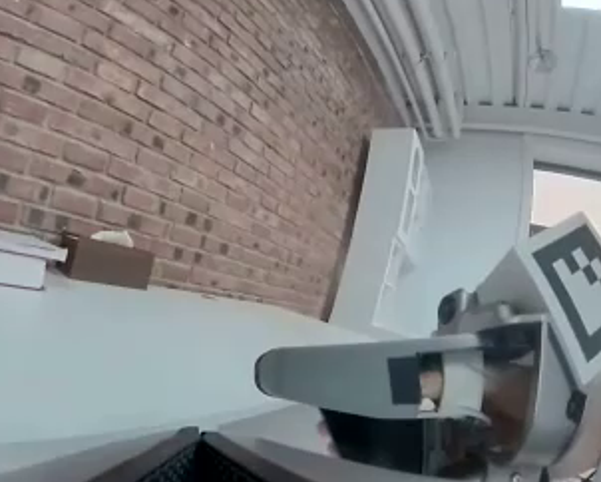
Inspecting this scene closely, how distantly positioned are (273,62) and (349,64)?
82.0cm

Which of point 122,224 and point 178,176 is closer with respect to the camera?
point 122,224

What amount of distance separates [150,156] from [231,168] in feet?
1.09

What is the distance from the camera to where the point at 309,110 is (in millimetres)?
1458

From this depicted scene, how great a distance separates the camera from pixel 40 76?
48.4 cm

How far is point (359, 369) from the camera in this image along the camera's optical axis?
131mm

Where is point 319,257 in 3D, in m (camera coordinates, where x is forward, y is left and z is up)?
(1.717, -0.106, -0.092)

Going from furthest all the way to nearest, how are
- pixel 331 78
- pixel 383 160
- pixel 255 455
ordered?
pixel 383 160 > pixel 331 78 > pixel 255 455

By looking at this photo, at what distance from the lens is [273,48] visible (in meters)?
1.19

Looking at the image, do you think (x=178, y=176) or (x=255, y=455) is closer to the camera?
(x=255, y=455)

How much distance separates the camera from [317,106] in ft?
4.98

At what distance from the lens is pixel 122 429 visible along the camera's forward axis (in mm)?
137

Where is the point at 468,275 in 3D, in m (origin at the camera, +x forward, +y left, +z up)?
(2.781, -1.552, -0.278)

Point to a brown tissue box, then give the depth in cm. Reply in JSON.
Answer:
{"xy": [104, 259], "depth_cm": 55.2}

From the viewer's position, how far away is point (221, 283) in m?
1.07

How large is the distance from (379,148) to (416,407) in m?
2.01

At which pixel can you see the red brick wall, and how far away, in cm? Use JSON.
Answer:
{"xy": [158, 80], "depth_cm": 75.8}

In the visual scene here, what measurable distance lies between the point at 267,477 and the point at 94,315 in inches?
15.04

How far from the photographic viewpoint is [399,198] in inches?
72.18
